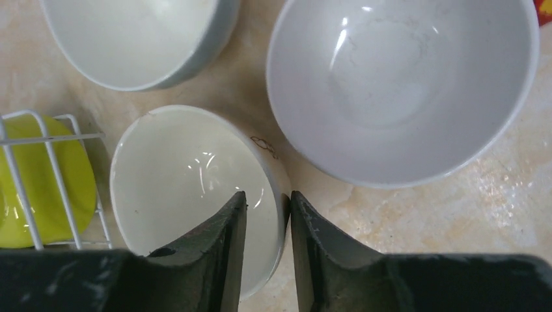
Input: Which way should I jog the tool to line it up with the beige bowl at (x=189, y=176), left or right?
Output: left
Input: Forward distance along the gripper's axis, fingertips to the beige bowl? [centimeters] A rough figure will do.
Output: about 4 centimetres
